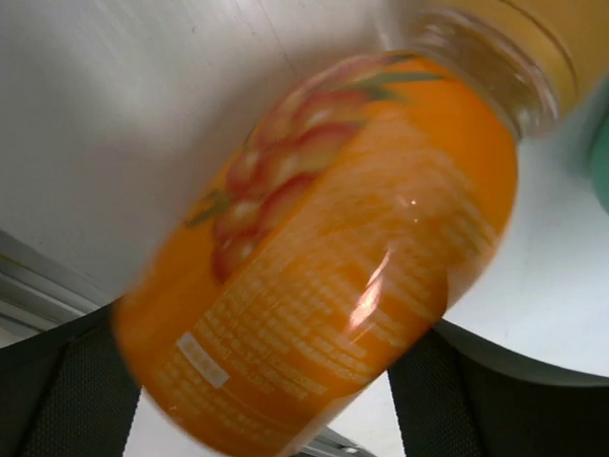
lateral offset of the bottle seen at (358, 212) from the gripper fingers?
Right by 0.8 in.

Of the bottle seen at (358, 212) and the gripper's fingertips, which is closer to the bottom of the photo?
The gripper's fingertips.

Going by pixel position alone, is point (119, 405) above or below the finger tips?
Below.

